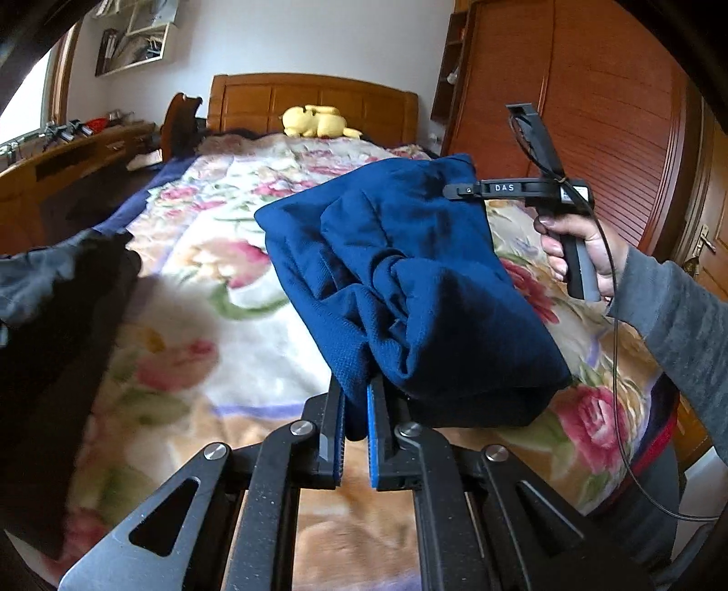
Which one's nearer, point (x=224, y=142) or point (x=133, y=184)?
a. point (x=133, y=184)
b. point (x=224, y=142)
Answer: a
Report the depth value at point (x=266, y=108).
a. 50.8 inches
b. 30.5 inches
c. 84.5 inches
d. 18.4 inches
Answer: a
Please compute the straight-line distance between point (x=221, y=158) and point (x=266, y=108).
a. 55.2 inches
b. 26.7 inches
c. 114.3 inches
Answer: b
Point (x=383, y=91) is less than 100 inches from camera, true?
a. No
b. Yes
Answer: b
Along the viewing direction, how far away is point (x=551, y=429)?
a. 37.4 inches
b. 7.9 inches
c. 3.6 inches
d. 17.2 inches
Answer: b
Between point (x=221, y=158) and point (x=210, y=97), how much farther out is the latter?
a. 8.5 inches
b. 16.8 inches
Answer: a
